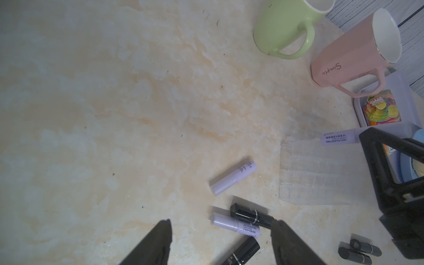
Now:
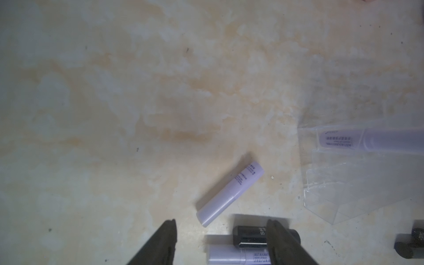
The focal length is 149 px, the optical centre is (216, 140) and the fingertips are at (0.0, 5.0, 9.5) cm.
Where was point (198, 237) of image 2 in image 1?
[207, 206]
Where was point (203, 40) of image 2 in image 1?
[231, 84]
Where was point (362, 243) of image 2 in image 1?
[316, 242]
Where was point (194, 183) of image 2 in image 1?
[211, 167]
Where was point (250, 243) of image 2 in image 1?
[242, 215]
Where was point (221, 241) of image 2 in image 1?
[222, 212]
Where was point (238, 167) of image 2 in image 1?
[240, 163]
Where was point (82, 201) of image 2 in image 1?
[140, 160]
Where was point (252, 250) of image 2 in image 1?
[243, 221]
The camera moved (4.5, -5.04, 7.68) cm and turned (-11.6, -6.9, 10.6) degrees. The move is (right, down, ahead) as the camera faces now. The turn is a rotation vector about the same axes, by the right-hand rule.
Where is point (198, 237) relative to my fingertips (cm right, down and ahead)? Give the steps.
Same point in image 1: (207, 206)
Lens distortion: small
Corrected for the turn = (207, 206) rotated by (11.6, 6.9, -10.6) degrees = (234, 172)
Parallax in y = 172 - 237 = -65 px
Pixels from centre = 172 - 140 = 32 px
Depth = (focal length * move down - pixels from centre * move ahead) / parallax = (149 * (-5.04) - 32 * 7.68) / (-65) = (-750.96 - 245.76) / (-65) = -996.72 / (-65) = 15.3 cm
Right of the camera ~ -1.9 cm
Down from the camera ~ 9.4 cm
From the fingertips = (right, down, depth) - fingertips = (-1.9, 9.4, 15.3) - (0.0, 5.0, 9.5) = (-1.9, 4.4, 5.8) cm
Between the fingers? no
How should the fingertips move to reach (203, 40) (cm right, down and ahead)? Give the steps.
Same point in image 1: (231, 84)
Lens distortion: small
Corrected for the turn = (231, 84) rotated by (11.6, 6.9, -10.6) degrees = (237, 41)
Parallax in x = 237 - 203 = 34 px
Pixels from centre = 237 - 216 = 21 px
Depth = (focal length * move right - pixels from centre * move ahead) / parallax = (149 * 4.5 - 21 * 7.68) / 34 = (670.5 - 161.28) / 34 = 509.22 / 34 = 15.0 cm
Right of the camera ~ -1.3 cm
Down from the camera ~ -9.4 cm
From the fingertips = (right, down, depth) - fingertips = (-1.3, -9.4, 15.0) - (0.0, 5.0, 9.5) = (-1.3, -14.4, 5.5) cm
Between the fingers? no
